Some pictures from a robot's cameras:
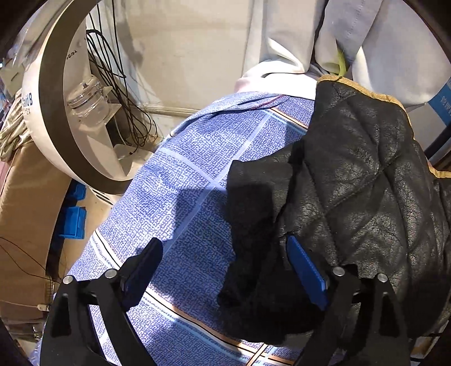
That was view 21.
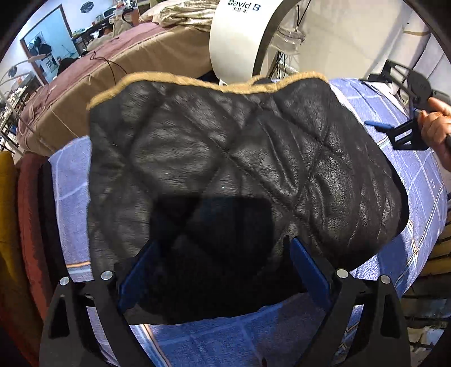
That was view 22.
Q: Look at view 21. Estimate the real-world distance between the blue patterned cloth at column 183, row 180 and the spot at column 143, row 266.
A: 10.7 centimeters
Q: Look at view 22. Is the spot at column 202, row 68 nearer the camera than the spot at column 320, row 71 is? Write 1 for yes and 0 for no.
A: 0
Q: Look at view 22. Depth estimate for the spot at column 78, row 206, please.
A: 25.3 centimeters
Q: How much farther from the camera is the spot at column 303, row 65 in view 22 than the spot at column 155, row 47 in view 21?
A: 41.4 centimeters
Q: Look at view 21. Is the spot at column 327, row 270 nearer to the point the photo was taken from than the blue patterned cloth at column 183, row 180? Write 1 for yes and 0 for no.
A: 1
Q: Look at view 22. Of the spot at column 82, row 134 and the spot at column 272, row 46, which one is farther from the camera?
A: the spot at column 82, row 134
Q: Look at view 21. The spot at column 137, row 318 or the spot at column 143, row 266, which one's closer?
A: the spot at column 143, row 266
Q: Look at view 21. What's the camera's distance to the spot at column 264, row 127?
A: 21.0 centimeters
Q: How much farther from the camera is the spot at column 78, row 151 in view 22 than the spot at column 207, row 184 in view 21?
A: 11.6 centimeters
